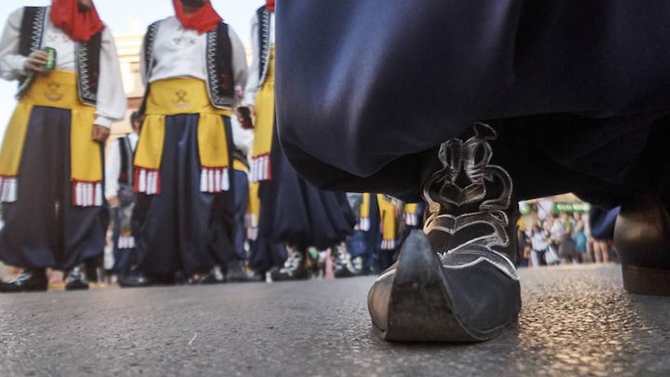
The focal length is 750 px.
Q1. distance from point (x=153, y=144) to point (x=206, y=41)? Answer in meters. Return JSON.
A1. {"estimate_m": 0.639}

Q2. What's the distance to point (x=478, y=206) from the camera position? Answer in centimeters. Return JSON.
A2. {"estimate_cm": 126.6}

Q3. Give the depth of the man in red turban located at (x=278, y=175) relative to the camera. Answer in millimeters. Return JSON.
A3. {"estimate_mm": 4104}

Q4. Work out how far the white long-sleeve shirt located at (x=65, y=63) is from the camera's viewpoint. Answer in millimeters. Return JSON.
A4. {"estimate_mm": 3786}

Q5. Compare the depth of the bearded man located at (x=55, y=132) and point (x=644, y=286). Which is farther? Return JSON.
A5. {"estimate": "bearded man located at (x=55, y=132)"}

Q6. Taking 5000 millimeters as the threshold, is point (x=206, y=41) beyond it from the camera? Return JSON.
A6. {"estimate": false}

